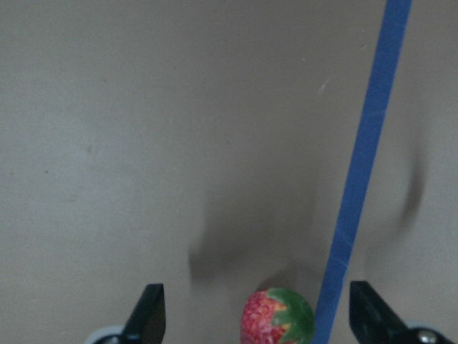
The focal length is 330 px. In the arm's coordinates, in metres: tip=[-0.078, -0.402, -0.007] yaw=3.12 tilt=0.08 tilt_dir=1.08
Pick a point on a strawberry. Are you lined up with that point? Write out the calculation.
Strawberry: pixel (277, 317)
Going straight down, the gripper lands at: (255, 292)
Gap right in the image ~ 0.009 m
Gap up in the image ~ -0.003 m
Image right, in the arm's axes = (cos(yaw), sin(yaw)) = (cos(3.12), sin(3.12)) = (-1.000, 0.022)
Image up, in the arm's axes = (-sin(yaw), cos(yaw)) = (-0.022, -1.000)
Move = gap right * image right + gap up * image up = 0.009 * (-1.000, 0.022) + (-0.003) * (-0.022, -1.000) = (-0.009, 0.003) m
New position = tip + move = (-0.078, -0.402) + (-0.009, 0.003) = (-0.087, -0.399) m
Distance to move = sqrt((-0.009)**2 + 0.003**2) = 0.009 m
Lined up (within 0.02 m)? 0.009 < 0.02, so yes
